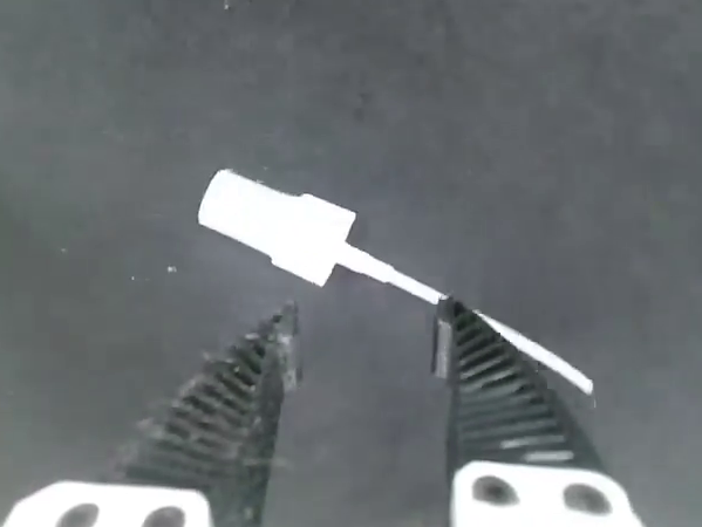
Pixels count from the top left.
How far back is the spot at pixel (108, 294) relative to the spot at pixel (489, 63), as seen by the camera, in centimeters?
3.7
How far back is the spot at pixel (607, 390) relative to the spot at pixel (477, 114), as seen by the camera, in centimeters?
3.7
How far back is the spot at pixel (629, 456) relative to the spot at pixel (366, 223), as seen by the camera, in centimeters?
3.4
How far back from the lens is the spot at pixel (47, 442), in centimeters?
20.2
